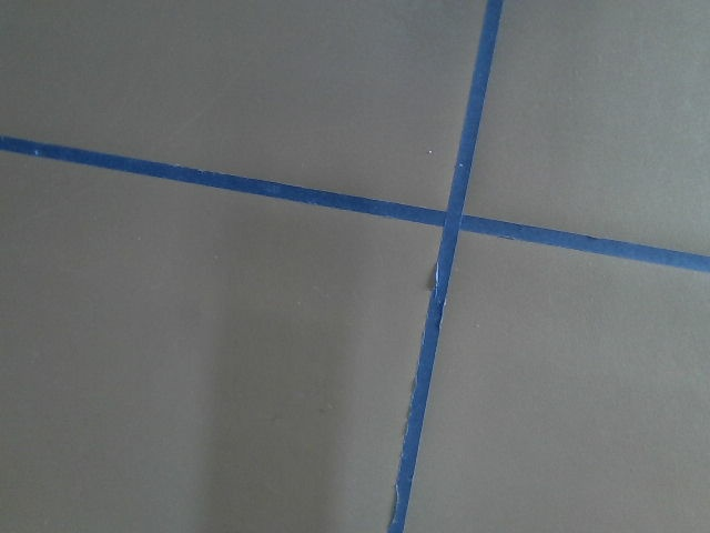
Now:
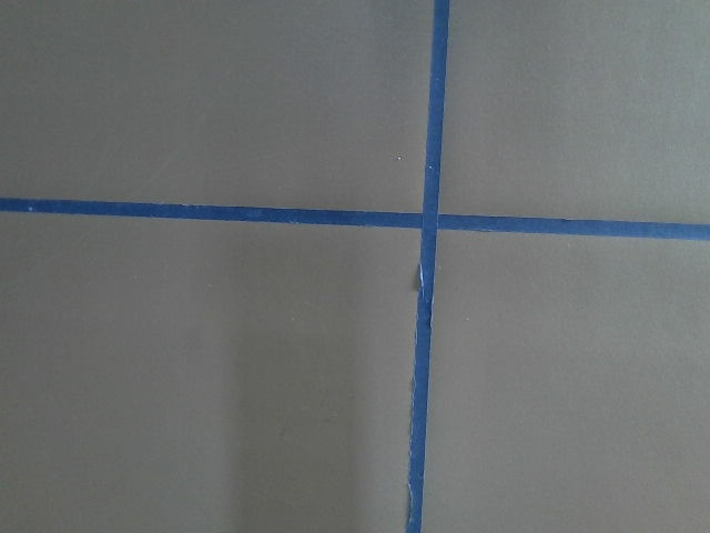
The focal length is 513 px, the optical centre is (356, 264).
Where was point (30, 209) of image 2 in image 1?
[36, 152]
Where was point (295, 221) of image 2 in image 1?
[314, 202]
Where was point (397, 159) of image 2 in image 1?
[428, 152]
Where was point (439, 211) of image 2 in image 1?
[464, 212]
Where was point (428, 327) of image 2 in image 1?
[437, 328]
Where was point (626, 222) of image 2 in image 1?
[651, 248]
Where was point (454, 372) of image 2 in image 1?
[457, 377]
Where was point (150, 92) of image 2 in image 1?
[178, 47]
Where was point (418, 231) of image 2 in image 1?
[440, 229]
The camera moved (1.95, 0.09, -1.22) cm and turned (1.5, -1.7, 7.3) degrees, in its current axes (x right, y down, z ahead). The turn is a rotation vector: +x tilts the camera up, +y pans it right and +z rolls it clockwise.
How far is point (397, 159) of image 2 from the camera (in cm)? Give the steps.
Match in image 1: (428, 152)
Lens distortion: small
Corrected for the turn = (428, 152) rotated by (-1.5, 1.7, -7.3) degrees = (429, 156)
Disparity in x = 429 − 397 = 32 px
Pixels from centre = 429 − 356 = 73 px
Depth = (focal length × move right − pixels from centre × move ahead) ÷ disparity = (513 × 1.95 − 73 × (-1.22)) ÷ 32 = (1000.35 − (-89.06)) ÷ 32 = 1089.41 ÷ 32 = 34.0 cm
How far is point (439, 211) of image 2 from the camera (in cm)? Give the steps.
Match in image 1: (464, 212)
Lens distortion: small
Corrected for the turn = (464, 212) rotated by (-1.5, 1.7, -7.3) degrees = (473, 211)
Disparity in x = 473 − 439 = 34 px
Pixels from centre = 473 − 356 = 117 px
Depth = (focal length × move right − pixels from centre × move ahead) ÷ disparity = (513 × 1.95 − 117 × (-1.22)) ÷ 34 = (1000.35 − (-142.74)) ÷ 34 = 1143.09 ÷ 34 = 33.6 cm
